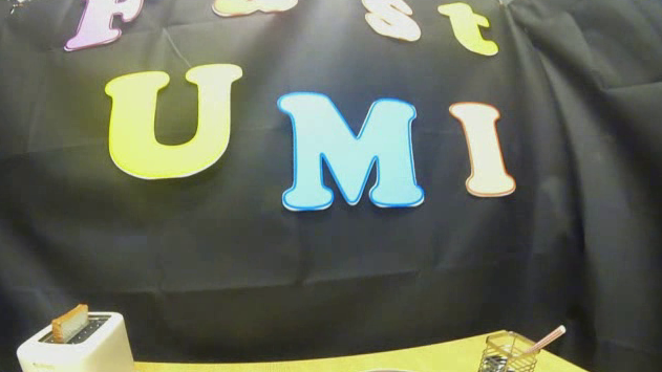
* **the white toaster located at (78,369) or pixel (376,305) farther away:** pixel (376,305)
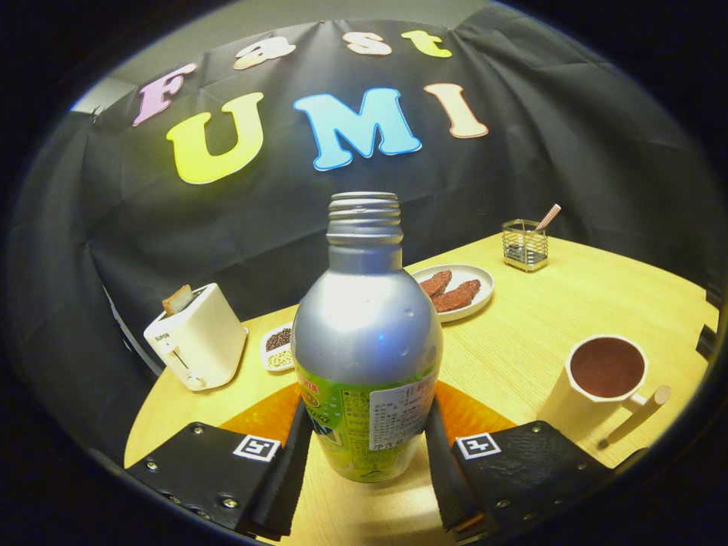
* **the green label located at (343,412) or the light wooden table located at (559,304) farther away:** light wooden table
